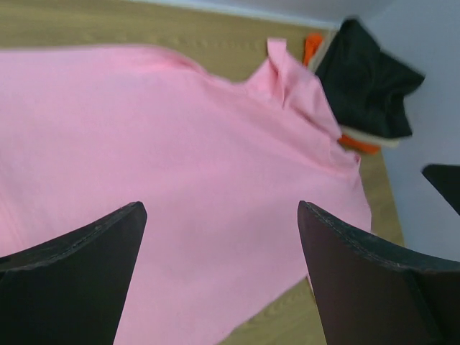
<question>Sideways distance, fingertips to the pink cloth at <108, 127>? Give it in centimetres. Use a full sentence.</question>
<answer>The side-to-side move that centers the gripper on the pink cloth at <108, 127> is 15.4 centimetres left.</answer>
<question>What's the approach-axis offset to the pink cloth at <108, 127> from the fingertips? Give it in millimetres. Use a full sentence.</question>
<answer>In the gripper's forward direction, the gap from the tips to the pink cloth at <108, 127> measures 196 millimetres.</answer>
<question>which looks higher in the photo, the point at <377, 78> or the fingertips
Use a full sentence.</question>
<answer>In the photo, the point at <377, 78> appears higher than the fingertips.</answer>
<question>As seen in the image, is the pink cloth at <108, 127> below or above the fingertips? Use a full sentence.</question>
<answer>In the image, the pink cloth at <108, 127> is above the fingertips.</answer>
